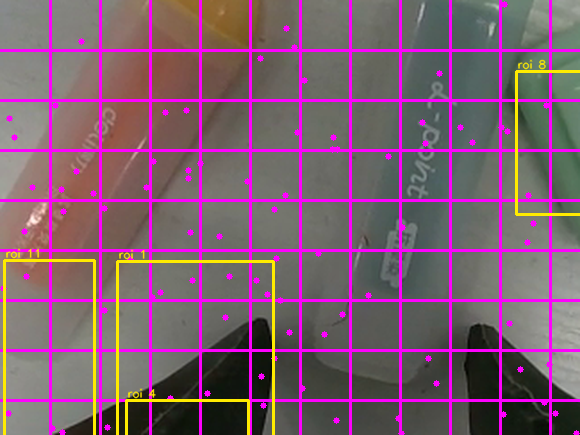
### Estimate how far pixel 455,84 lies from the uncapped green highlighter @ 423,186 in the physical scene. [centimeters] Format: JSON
{"result_cm": 1.9}

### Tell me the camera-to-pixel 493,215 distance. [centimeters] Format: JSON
{"result_cm": 13.8}

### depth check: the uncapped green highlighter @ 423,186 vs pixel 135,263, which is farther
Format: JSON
{"result": "pixel 135,263"}

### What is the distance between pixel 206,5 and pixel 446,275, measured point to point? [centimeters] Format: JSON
{"result_cm": 6.7}

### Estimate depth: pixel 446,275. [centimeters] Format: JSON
{"result_cm": 13.5}

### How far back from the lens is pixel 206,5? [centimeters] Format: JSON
{"result_cm": 12.9}

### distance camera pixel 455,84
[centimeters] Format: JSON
{"result_cm": 12.4}

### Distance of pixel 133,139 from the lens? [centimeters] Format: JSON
{"result_cm": 13.5}

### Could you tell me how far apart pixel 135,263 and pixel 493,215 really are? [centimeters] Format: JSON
{"result_cm": 7.5}

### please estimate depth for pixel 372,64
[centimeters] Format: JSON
{"result_cm": 13.6}

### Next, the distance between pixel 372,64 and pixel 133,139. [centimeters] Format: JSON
{"result_cm": 4.7}

